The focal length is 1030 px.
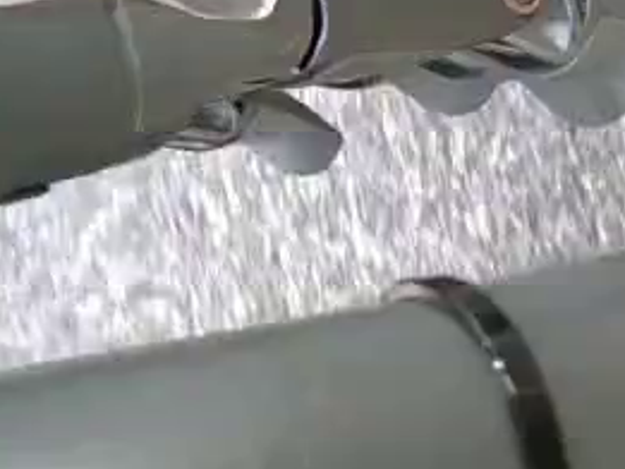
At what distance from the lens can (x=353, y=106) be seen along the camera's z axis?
2.512 feet

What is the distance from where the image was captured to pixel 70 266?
93.4cm

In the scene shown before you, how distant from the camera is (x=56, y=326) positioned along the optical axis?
0.95m

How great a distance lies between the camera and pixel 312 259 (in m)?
0.79
